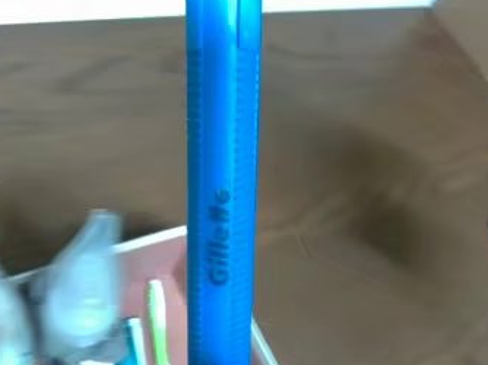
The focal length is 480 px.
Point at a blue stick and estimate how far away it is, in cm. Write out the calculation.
Pixel: (228, 235)
Opposite edges: (189, 233), (254, 233)
Size in the image = 254 − 189 = 65 px
Real size ≈ 1.0 cm
Depth = focal length × real size / size in the image = 480 × 1.0 / 65 = 7.4 cm
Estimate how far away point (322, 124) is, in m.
0.606
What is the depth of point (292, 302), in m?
0.466
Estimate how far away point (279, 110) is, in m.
0.596
